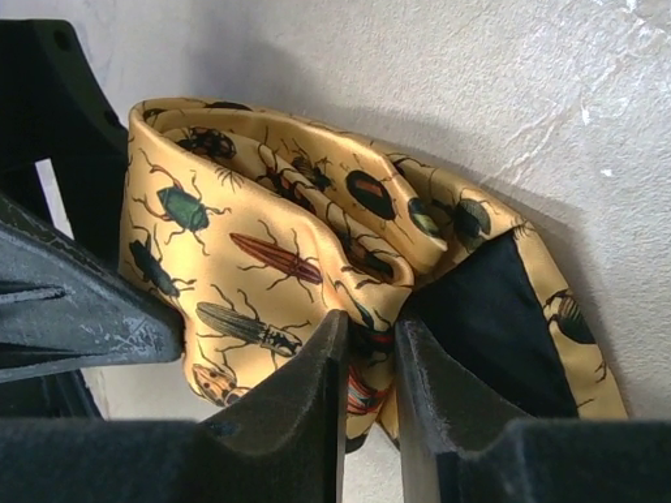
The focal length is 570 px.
lateral correction for the fabric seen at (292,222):
left
the fabric approach depth from the jaw tips (centimetres):
1.5
